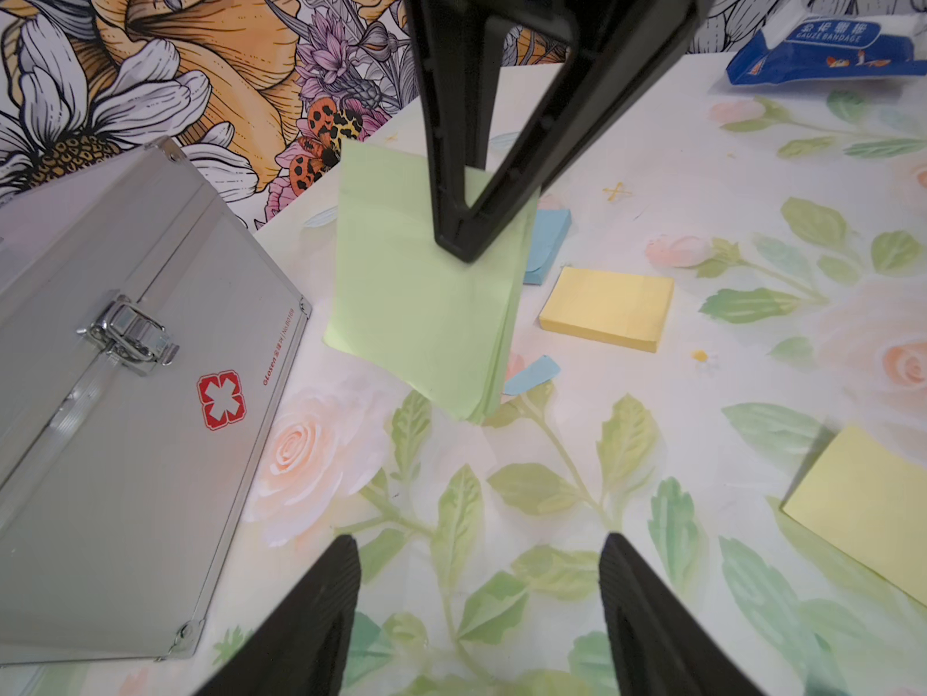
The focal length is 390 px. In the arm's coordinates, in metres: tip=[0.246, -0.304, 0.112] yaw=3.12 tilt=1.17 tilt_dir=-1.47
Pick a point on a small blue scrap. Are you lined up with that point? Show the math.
Small blue scrap: at (543, 252)
Spot straight below the gripper: (554, 614)
Offset right in the image ≈ 0.020 m (as if seen from straight overhead; perspective puts the point's pixel left of the landing spot)
Offset up in the image ≈ 0.227 m
Image right, in the arm's axes = (cos(yaw), sin(yaw)) = (cos(3.12), sin(3.12)) = (-1.000, 0.022)
Image up, in the arm's axes = (-sin(yaw), cos(yaw)) = (-0.022, -1.000)
Move = offset right × image right + offset up × image up = 0.020 × (-1.000, 0.022) + 0.227 × (-0.022, -1.000) = (-0.025, -0.227) m
Goal = tip + move = (0.246, -0.304) + (-0.025, -0.227) = (0.221, -0.531) m
Distance to move = √((-0.025)² + (-0.227)²) = 0.228 m
Lined up (within 0.02 m)? 0.228 ≥ 0.02, so no
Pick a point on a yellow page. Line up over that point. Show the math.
Yellow page: at (856, 484)
Spot straight below the gripper: (554, 614)
Offset right in the image ≈ 0.141 m
Offset up in the image ≈ 0.040 m
Image right, in the arm's axes = (cos(yaw), sin(yaw)) = (cos(3.12), sin(3.12)) = (-1.000, 0.022)
Image up, in the arm's axes = (-sin(yaw), cos(yaw)) = (-0.022, -1.000)
Move = offset right × image right + offset up × image up = 0.141 × (-1.000, 0.022) + 0.040 × (-0.022, -1.000) = (-0.142, -0.037) m
Goal = tip + move = (0.246, -0.304) + (-0.142, -0.037) = (0.104, -0.341) m
Distance to move = √((-0.142)² + (-0.037)²) = 0.147 m
Lined up before the move (within 0.02 m)? 0.147 ≥ 0.02, so no
